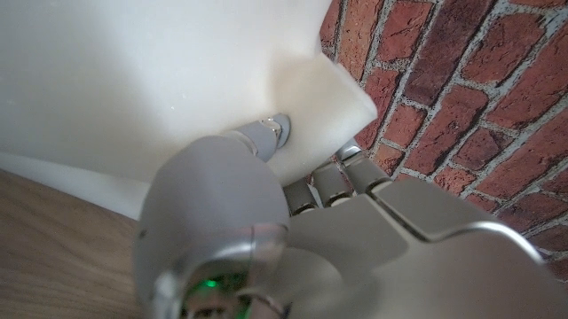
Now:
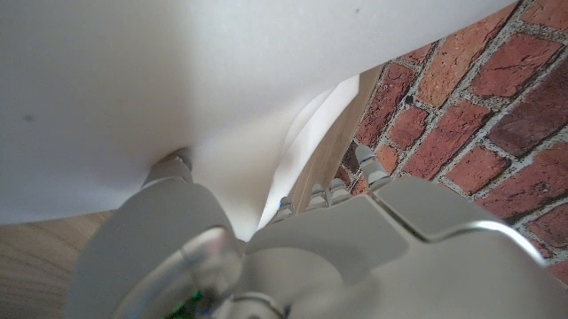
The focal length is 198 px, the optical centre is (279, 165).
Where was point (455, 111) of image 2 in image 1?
[373, 79]
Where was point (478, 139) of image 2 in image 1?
[398, 98]
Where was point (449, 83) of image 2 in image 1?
[360, 56]
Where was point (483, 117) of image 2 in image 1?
[395, 79]
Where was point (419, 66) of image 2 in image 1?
[331, 47]
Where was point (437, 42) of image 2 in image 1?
[339, 22]
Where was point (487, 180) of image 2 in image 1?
[414, 131]
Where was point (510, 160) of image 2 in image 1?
[426, 110]
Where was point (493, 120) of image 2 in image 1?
[403, 79]
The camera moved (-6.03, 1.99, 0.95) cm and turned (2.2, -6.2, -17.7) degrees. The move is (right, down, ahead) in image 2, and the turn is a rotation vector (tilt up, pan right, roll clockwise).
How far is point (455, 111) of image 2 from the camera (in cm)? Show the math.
Match in image 1: (373, 79)
Lens distortion: small, but non-square pixels can throw off triangulation
Estimated depth: about 36.9 cm
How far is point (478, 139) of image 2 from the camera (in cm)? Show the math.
Match in image 1: (398, 98)
Lens distortion: small, but non-square pixels can throw off triangulation
Estimated depth: about 36.1 cm
